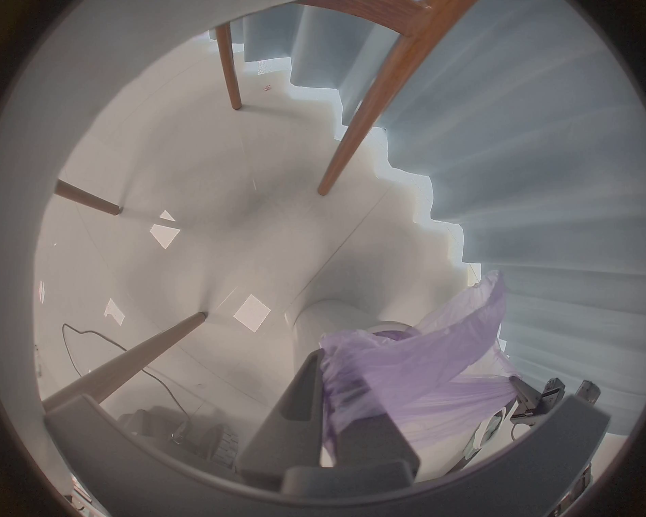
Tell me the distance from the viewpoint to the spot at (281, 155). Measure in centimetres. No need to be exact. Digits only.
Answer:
40
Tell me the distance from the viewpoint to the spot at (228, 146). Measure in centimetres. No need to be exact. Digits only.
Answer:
37
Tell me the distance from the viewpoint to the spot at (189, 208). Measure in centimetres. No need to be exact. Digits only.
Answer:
35
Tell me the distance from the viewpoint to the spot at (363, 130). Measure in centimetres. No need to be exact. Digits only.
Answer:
19
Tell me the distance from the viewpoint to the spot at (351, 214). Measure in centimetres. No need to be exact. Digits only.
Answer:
44
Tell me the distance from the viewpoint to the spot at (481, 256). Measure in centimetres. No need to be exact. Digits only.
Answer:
44
